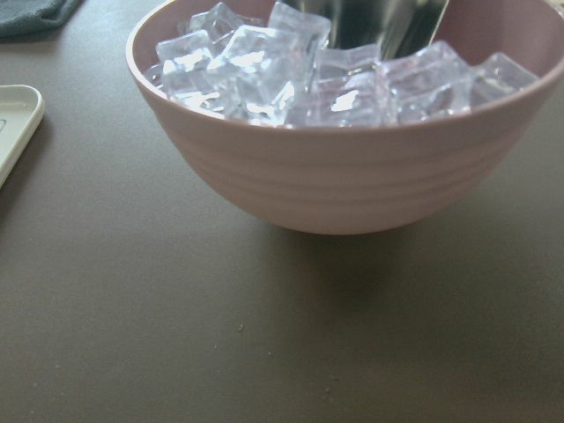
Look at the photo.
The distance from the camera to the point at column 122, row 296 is 9in.
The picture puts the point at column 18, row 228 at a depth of 10in.
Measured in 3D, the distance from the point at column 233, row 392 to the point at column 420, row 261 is 5in.
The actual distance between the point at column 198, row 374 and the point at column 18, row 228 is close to 6in.
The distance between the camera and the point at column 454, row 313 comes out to 8in.
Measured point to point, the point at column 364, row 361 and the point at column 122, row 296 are 5in apart.
